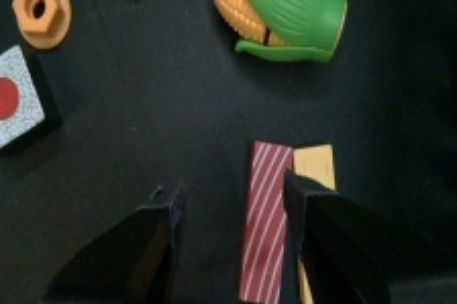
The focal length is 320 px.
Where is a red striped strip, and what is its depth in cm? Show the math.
Position in the image: (266, 221)
Endpoints: (244, 221), (283, 225)
Apparent size = sqrt((283 - 244)^2 + (225 - 221)^2) = 39 px
True size ≈ 2.4 cm
Depth = focal length * true size / apparent size = 320 * 2.4 / 39 = 19.7 cm
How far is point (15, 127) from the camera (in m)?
0.17
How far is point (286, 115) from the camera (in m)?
0.21
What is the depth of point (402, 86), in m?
0.21
